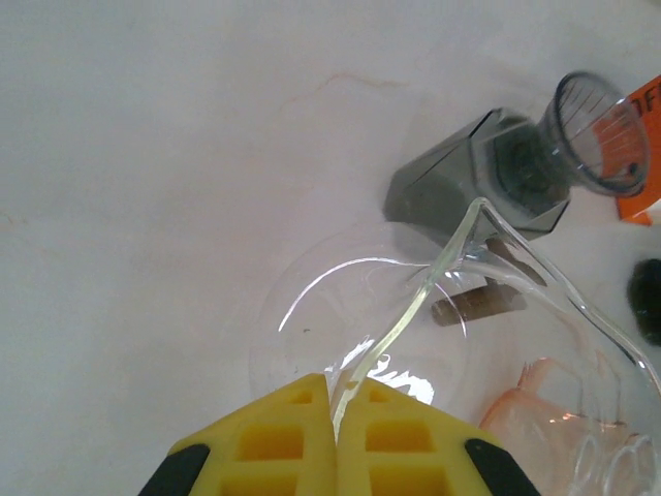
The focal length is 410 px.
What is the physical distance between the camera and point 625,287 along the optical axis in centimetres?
41.1

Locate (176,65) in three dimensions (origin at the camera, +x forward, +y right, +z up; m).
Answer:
(0.281, -0.108, 0.127)

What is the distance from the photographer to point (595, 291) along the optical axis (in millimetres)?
391

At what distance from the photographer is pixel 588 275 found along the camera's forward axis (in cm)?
39.3

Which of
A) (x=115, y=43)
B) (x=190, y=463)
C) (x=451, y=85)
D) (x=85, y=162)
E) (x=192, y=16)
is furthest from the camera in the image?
(x=451, y=85)

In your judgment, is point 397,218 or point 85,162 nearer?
point 85,162

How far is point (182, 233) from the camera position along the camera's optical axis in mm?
256

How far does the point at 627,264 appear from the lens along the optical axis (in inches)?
16.60

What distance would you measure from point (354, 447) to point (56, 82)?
0.287 m

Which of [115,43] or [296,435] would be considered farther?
[115,43]

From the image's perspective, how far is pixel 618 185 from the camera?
0.320m

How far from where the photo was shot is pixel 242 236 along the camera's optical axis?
10.62 inches

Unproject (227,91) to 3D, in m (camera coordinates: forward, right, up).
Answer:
(0.291, -0.074, 0.112)

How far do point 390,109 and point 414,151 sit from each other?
0.042 meters

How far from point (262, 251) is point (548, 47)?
420 millimetres

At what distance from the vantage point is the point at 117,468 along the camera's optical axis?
0.698 feet

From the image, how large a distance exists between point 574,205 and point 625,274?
9.1 cm

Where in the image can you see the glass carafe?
(362, 342)
